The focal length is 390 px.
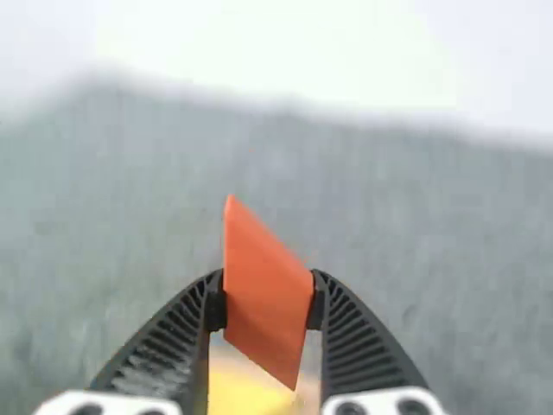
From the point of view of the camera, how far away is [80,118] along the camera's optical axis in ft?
1.742

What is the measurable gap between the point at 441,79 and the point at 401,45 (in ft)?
0.167

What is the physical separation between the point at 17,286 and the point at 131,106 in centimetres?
31.4

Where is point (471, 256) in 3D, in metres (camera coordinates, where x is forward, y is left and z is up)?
(0.265, -0.126, -0.033)

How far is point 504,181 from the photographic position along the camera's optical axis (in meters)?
0.328

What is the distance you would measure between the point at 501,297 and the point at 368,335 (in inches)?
7.24

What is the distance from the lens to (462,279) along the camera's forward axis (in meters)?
0.250

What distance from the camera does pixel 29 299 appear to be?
0.952 ft

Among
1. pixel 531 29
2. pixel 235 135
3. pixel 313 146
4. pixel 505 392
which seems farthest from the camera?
pixel 235 135

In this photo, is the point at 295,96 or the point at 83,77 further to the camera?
the point at 83,77

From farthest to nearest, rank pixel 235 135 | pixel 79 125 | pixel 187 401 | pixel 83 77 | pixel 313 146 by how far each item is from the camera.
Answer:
1. pixel 83 77
2. pixel 79 125
3. pixel 235 135
4. pixel 313 146
5. pixel 187 401

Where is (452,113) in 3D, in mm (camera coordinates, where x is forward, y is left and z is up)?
(396, -169, 95)

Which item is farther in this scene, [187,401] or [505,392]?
[505,392]

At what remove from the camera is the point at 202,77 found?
1.709ft

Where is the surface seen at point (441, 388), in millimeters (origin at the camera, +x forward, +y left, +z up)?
(201, -81, -93)

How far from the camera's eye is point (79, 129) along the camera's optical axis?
504 millimetres

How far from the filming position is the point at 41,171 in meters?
0.429

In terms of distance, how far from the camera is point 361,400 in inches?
2.90

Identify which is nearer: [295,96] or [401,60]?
[401,60]

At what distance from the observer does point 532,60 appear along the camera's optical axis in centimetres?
33.0

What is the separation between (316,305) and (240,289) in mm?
23

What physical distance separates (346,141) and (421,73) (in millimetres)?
96

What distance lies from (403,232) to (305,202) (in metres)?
0.089
